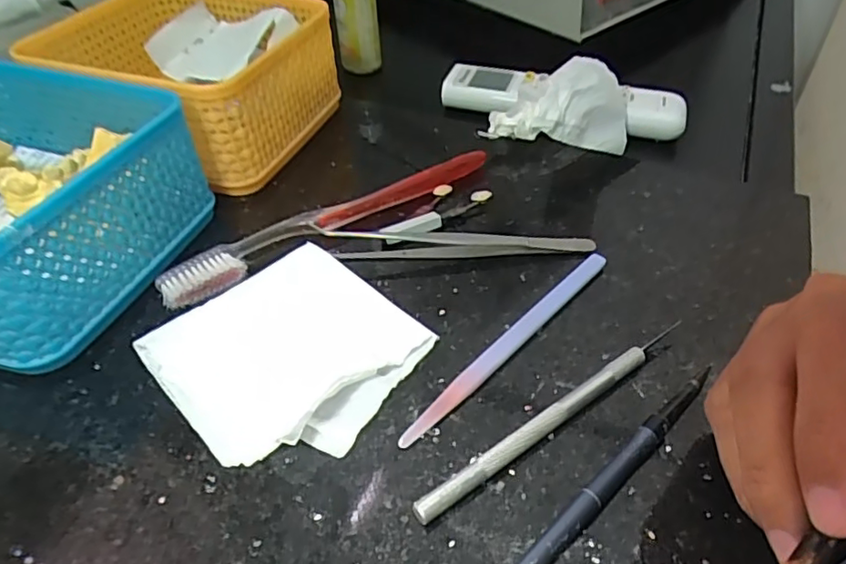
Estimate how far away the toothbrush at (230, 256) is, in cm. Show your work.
Edge pixels: (163, 305), (483, 152)
Real span across the line of sight ≈ 18.6 cm
Span in the image = √((483 − 163)² + (305 − 152)²) = 355 px
Focal length ≈ 590 px
Depth = focal length × real span ÷ span in the image = 590 × 18.6 ÷ 355 = 30.9 cm
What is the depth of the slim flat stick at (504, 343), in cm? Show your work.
Edge pixels: (399, 446), (602, 256)
Real span across the line of sight ≈ 12.3 cm
Span in the image = √((602 − 399)² + (446 − 256)²) = 278 px
Depth = focal length × real span ÷ span in the image = 590 × 12.3 ÷ 278 = 26.1 cm
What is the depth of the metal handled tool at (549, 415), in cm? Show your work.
Edge pixels: (415, 515), (679, 325)
Real span across the line of sight ≈ 12.8 cm
Span in the image = √((679 − 415)² + (515 − 325)²) = 325 px
Depth = focal length × real span ÷ span in the image = 590 × 12.8 ÷ 325 = 23.2 cm
